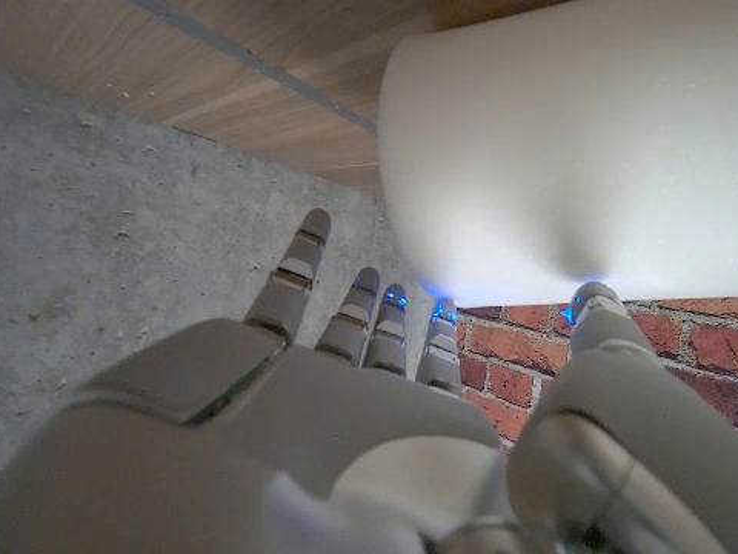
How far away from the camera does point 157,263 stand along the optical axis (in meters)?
0.42

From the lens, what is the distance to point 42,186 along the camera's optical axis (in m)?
0.35

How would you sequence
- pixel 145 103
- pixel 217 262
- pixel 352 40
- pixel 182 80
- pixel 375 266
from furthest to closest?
pixel 375 266 → pixel 217 262 → pixel 145 103 → pixel 182 80 → pixel 352 40

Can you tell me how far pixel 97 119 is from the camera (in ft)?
1.23

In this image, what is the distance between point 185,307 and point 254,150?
19.4cm

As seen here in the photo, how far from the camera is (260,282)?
508 mm

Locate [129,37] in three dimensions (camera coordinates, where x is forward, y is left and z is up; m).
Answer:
(0.238, 0.143, 0.135)

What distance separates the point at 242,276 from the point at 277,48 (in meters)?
0.32

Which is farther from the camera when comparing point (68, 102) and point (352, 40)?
point (68, 102)

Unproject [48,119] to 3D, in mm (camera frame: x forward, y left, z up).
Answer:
(353, 278, 128)

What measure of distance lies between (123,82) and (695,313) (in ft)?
2.34

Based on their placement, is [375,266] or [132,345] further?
[375,266]

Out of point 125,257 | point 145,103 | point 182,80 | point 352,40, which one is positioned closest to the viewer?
point 352,40

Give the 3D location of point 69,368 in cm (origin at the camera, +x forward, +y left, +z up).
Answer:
(37.9, 28.8, -8.4)

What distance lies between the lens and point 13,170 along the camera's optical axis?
343mm

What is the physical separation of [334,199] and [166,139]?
23.5 cm

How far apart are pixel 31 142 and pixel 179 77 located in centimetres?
16.7

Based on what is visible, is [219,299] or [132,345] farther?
[219,299]

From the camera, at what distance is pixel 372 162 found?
430 millimetres

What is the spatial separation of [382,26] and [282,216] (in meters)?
0.37

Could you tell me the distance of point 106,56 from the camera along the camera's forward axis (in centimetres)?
26.9

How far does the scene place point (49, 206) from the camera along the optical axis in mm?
359

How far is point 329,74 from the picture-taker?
23.7cm
